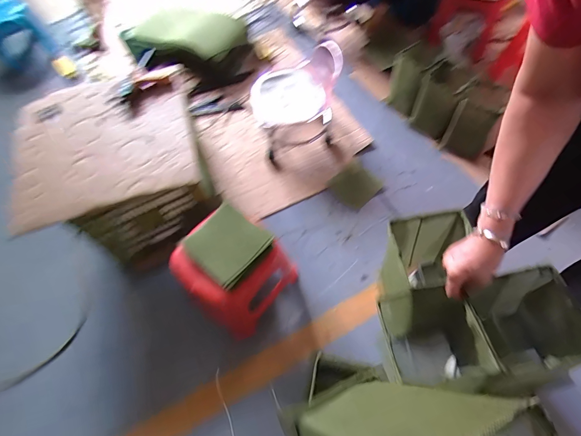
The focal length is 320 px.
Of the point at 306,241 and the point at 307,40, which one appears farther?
the point at 307,40

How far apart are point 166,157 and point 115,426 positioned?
83.7 centimetres

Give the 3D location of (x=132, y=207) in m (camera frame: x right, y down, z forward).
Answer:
(-0.494, -0.032, 0.990)

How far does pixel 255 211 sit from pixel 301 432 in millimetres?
910

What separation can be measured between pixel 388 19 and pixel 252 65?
70.9cm

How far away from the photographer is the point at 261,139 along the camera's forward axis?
1.425 meters

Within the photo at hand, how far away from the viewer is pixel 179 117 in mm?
1061

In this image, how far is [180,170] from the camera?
0.956 m

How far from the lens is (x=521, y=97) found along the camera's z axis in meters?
0.391

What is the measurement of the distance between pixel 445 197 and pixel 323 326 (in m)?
0.667

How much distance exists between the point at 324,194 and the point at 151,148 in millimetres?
653

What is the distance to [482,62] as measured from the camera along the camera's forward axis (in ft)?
5.028

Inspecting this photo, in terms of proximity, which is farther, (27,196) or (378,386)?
(27,196)

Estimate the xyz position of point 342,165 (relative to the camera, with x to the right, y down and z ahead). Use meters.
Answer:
(0.218, -0.220, 1.326)

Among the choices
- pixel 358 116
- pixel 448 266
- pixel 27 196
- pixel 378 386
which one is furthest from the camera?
pixel 358 116

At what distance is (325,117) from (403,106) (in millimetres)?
388

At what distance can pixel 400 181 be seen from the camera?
50.44 inches

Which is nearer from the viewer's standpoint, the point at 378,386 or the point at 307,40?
the point at 378,386

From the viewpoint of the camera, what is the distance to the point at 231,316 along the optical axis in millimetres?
1055

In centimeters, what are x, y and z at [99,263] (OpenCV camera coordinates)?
(-64.4, 15.4, 107.3)

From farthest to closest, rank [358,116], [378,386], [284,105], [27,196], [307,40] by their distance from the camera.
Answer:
[307,40] → [358,116] → [284,105] → [27,196] → [378,386]

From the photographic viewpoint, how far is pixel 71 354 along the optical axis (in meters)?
1.006

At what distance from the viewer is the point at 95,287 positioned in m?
1.058
